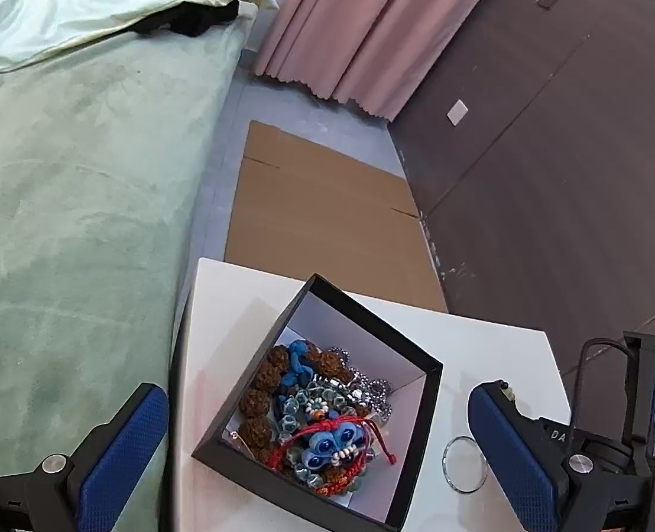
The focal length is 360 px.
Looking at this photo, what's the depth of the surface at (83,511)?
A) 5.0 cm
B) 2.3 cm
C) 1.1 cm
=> A
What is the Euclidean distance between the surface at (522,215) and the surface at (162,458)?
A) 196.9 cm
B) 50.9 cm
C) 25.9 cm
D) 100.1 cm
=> D
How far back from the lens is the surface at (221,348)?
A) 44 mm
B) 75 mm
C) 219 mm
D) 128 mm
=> C
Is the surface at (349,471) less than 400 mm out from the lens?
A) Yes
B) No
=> A
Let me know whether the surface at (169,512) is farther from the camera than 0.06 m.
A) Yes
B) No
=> A
